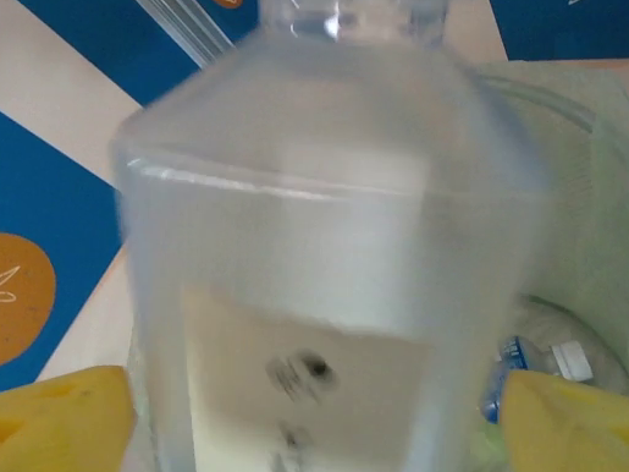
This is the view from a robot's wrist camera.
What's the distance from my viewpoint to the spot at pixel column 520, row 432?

9.0 cm.

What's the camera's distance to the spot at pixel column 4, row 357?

56.3 cm.

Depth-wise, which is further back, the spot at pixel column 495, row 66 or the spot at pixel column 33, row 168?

The spot at pixel column 33, row 168.

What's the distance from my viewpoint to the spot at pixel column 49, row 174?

55.3 cm.

